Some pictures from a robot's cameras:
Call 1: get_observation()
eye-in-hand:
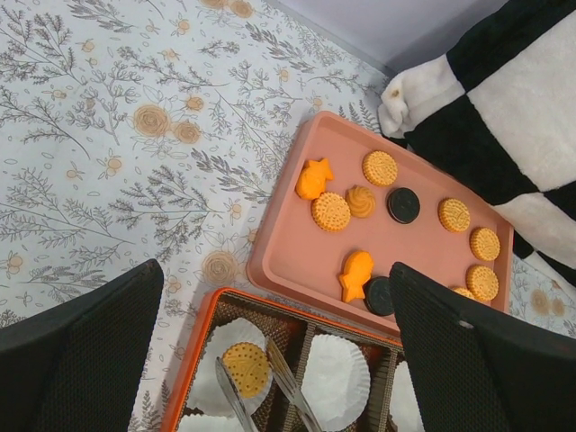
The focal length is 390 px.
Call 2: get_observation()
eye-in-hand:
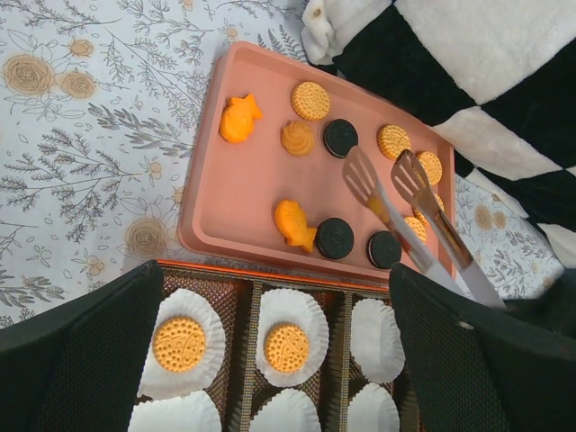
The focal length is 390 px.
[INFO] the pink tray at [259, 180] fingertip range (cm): 27.5
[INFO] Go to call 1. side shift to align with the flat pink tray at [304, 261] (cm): 2.7 right
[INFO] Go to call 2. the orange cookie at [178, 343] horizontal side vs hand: left
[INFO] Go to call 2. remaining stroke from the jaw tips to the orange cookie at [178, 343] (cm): 5.8
